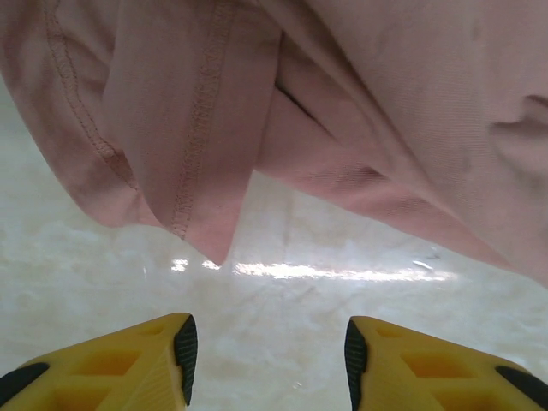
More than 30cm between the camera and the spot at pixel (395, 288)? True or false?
false
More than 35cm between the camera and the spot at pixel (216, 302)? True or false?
false
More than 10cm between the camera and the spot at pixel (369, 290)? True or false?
true
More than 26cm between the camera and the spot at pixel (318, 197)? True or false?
false
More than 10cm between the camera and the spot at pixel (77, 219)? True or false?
true
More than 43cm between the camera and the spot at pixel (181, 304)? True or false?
false
